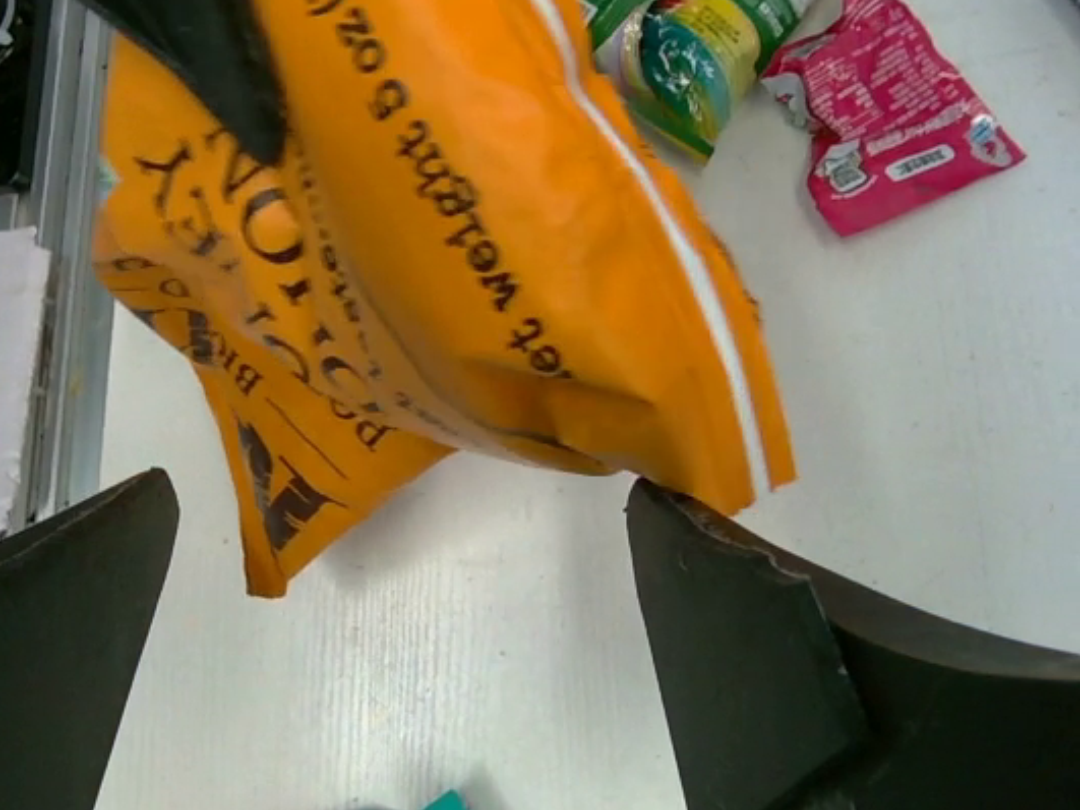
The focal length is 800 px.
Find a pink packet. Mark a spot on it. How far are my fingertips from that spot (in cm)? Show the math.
Where the fingertips would meet: pixel (400, 495), depth ~ 14.9 cm
Pink packet: pixel (906, 135), depth ~ 33.4 cm
Forward = object depth - fingertip depth = 33.4 - 14.9 = 18.5 cm
Right of the fingertips ~ 20.6 cm
Down from the fingertips ~ -13.1 cm
Distance = sqrt(forward**2 + right**2 + down**2) = sqrt(18.5**2 + 20.6**2 + (-13.1)**2) = 30.6 cm
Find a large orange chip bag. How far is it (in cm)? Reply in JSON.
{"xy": [466, 263], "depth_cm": 12.0}
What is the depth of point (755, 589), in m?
0.09
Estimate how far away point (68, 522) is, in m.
0.12
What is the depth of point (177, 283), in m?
0.21
